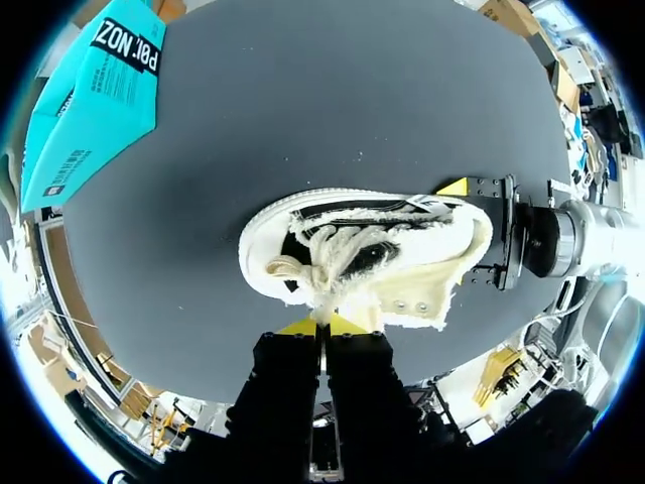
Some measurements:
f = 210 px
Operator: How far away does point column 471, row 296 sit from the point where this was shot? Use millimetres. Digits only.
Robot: 252
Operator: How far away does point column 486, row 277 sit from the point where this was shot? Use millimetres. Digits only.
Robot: 193
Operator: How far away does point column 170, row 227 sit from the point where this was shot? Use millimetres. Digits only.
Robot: 210
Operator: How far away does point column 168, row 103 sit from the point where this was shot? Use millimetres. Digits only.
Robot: 175
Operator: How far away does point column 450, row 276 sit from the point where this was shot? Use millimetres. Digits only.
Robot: 176
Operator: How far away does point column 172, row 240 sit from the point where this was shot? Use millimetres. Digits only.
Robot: 213
